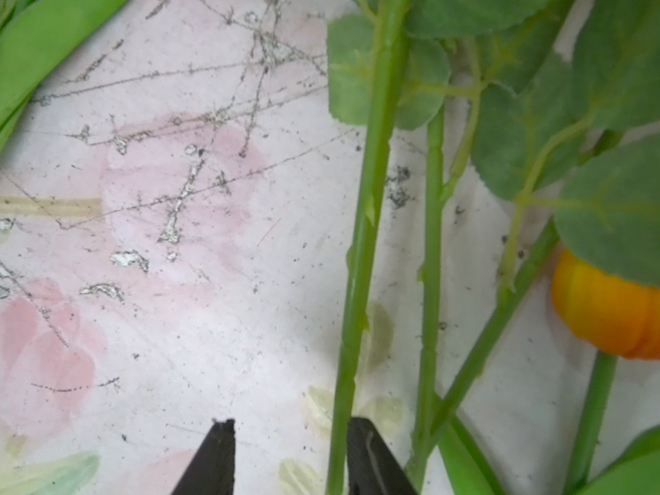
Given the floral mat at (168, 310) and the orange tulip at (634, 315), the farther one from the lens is the floral mat.
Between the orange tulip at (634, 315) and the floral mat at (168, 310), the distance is 14.9 cm.
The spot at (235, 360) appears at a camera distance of 14.2 cm.
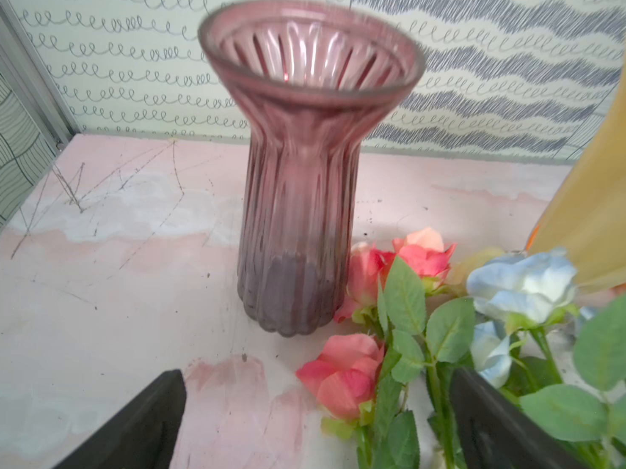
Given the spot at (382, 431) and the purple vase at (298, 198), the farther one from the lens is the spot at (382, 431).
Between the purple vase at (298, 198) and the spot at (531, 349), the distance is 28.4 cm.
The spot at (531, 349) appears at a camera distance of 27.9 cm.
